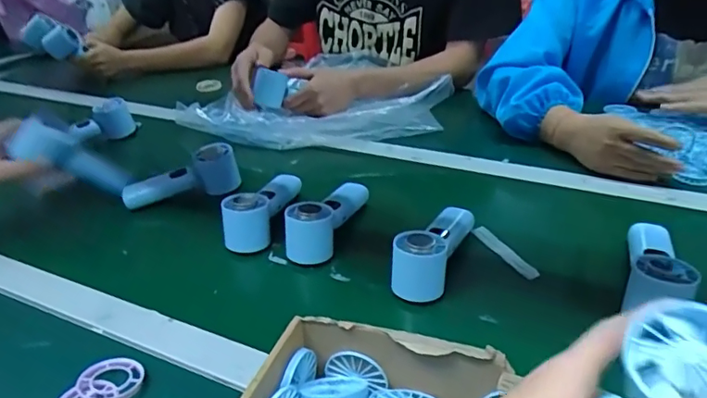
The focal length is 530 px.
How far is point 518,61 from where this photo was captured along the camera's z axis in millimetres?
905

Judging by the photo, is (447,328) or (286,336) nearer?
(286,336)

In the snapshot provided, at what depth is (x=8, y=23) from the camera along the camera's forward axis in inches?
71.96

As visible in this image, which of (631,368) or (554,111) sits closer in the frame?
(631,368)

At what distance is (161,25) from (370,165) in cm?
97.7

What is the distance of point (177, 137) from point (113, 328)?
58.7cm

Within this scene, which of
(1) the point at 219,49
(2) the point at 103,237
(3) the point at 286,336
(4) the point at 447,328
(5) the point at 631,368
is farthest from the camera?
(1) the point at 219,49

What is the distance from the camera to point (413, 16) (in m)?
1.063

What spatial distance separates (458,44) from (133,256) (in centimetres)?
70.5

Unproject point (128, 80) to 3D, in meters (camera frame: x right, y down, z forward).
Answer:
(-0.530, -0.278, 1.252)

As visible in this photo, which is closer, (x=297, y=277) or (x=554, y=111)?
(x=297, y=277)

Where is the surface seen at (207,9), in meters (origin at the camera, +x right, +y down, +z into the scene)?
(-0.386, -0.500, 1.407)

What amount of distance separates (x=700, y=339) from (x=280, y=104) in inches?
31.02

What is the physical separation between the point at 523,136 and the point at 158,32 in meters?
1.195

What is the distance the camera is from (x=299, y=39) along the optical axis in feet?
7.128

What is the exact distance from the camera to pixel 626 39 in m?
0.910

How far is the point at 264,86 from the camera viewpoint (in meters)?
0.929

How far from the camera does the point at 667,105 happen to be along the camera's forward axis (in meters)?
0.810

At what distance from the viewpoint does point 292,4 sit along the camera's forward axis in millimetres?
1204

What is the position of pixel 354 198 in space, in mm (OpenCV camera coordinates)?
(1, -1, 670)

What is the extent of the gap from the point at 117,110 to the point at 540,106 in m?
0.708

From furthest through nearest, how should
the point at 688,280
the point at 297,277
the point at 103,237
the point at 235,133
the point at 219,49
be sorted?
1. the point at 219,49
2. the point at 235,133
3. the point at 103,237
4. the point at 297,277
5. the point at 688,280

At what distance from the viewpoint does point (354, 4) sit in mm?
1122
